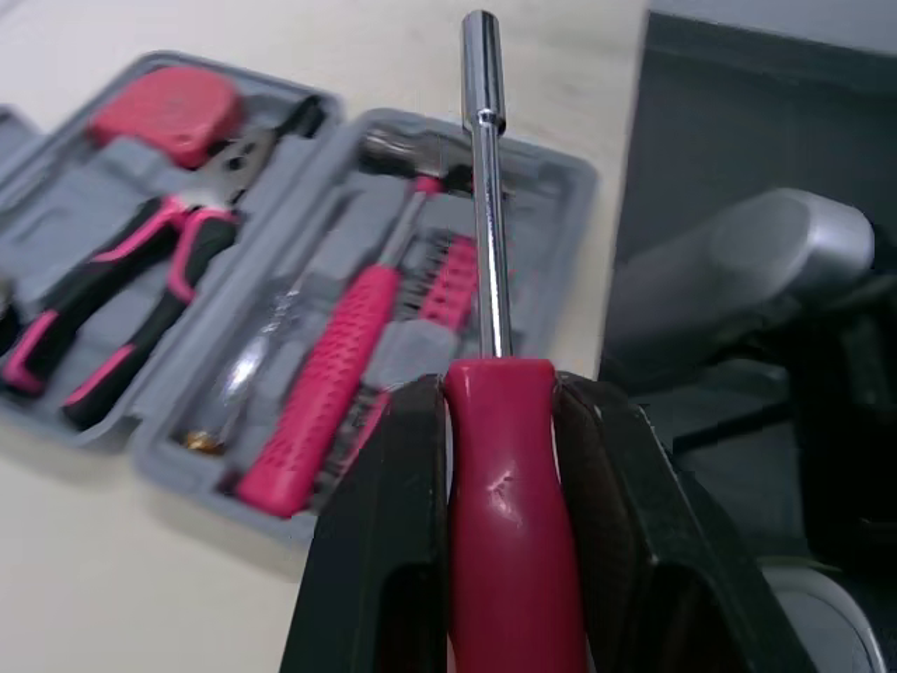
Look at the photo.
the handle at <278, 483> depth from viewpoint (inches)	7
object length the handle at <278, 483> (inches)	4
